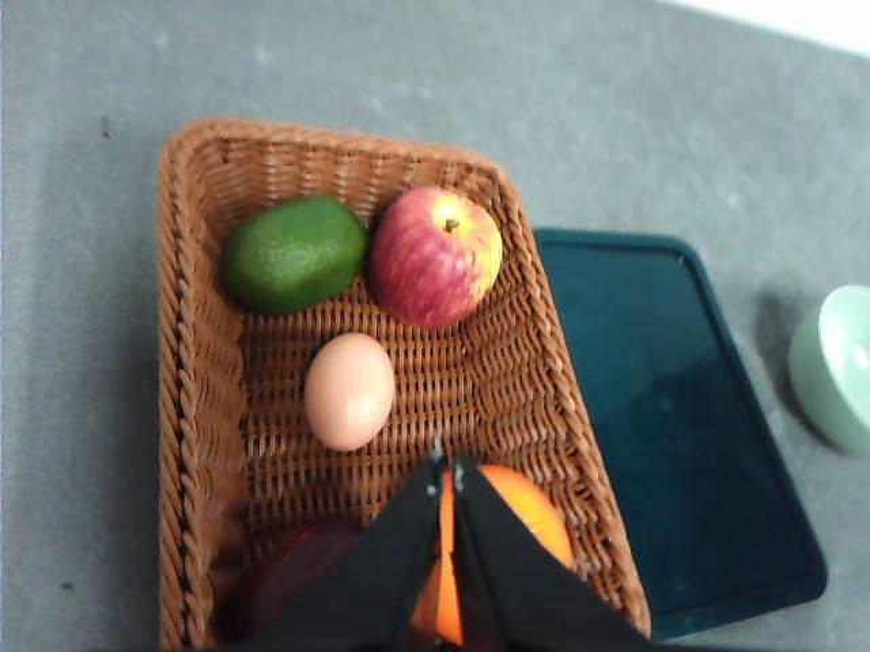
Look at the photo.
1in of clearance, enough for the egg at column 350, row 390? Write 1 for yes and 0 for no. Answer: 0
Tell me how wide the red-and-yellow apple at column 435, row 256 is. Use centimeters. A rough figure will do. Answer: Maybe 7cm.
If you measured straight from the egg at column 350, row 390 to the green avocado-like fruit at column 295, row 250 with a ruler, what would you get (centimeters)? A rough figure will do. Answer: 7cm or so.
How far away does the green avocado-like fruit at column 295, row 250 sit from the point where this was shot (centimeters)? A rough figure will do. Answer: It's roughly 30cm from the lens.
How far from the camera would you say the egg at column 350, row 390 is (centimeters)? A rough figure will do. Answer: About 29cm from the camera.
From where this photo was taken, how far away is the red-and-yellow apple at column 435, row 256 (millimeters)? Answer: Looks like 313mm.
